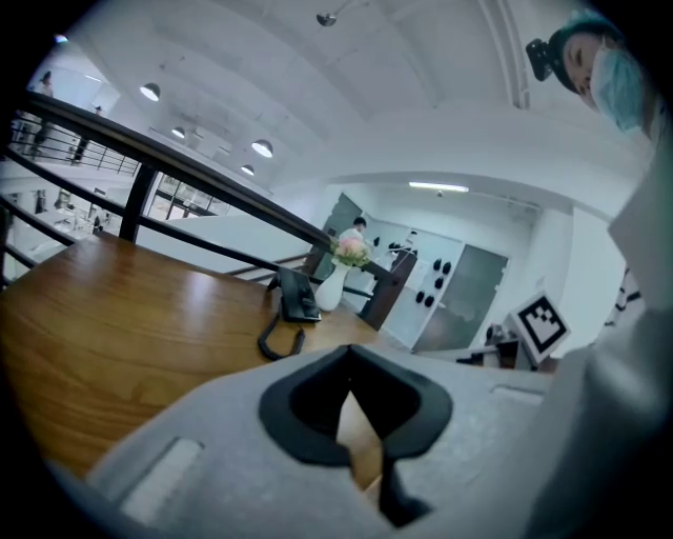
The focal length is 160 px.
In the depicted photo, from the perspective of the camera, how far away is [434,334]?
3171mm

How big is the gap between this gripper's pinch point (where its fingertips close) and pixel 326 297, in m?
0.587

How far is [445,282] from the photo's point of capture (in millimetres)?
3263

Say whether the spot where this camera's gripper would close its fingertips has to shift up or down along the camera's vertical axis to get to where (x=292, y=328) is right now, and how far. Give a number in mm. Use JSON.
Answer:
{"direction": "down", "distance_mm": 136}

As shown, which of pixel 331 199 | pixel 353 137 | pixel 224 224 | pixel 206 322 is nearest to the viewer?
pixel 206 322

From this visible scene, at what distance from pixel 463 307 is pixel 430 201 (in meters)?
2.695

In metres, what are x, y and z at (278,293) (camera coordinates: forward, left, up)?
(0.670, 0.274, -0.108)

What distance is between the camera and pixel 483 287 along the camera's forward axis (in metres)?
2.724

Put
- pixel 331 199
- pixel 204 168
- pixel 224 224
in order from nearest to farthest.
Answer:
pixel 204 168 → pixel 224 224 → pixel 331 199

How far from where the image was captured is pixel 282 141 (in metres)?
3.648

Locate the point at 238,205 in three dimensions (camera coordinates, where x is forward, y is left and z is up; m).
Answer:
(0.563, 0.420, 0.260)

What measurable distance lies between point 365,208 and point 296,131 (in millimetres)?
2888

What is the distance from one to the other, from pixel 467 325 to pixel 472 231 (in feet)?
6.895

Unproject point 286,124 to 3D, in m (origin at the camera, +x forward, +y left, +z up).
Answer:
(3.184, 1.403, 3.765)

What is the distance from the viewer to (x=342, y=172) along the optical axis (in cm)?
265.8

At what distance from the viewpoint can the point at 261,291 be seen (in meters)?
0.602

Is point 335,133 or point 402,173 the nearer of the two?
point 402,173

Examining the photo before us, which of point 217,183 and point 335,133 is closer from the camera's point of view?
point 217,183

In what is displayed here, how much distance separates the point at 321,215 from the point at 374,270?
255.1 centimetres

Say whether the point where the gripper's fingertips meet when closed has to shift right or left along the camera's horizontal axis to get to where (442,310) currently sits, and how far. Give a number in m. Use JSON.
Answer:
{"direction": "right", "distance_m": 2.303}

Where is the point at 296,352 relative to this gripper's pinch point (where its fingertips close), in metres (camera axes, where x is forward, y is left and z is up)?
(0.260, 0.121, -0.160)

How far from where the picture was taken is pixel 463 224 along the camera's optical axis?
306.4 cm

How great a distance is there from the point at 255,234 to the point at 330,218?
206.8 cm

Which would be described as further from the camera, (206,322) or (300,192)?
(300,192)

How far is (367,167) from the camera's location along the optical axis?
2268 mm

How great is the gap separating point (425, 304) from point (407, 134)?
11.247ft

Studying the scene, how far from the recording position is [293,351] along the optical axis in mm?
374
